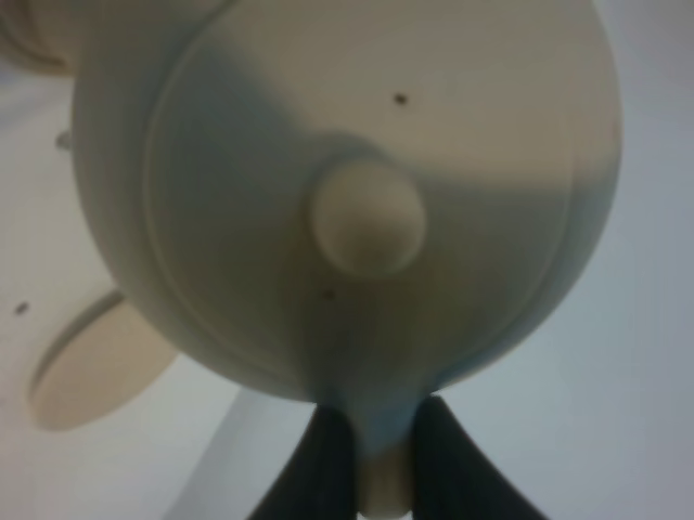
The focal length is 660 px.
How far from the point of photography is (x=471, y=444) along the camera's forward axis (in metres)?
0.10

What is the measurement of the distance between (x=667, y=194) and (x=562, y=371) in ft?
0.48

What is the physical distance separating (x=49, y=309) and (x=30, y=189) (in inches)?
2.80

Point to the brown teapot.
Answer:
(358, 161)

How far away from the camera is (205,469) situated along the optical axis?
69.9cm

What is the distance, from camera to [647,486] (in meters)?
0.47

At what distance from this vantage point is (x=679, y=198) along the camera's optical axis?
1.318ft

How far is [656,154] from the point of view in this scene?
401mm

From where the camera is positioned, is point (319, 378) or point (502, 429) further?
point (502, 429)

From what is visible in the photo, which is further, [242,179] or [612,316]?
[612,316]

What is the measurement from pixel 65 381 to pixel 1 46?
201mm

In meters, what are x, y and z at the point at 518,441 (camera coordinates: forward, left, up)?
(0.520, -0.132, -0.141)

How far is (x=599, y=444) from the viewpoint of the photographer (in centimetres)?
48.4

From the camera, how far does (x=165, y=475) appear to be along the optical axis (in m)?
0.62

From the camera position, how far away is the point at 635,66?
15.43 inches

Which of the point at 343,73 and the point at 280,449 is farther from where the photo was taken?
the point at 280,449

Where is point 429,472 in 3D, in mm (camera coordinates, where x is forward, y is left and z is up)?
(93, -11, -30)

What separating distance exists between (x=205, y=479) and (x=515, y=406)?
36.0 cm
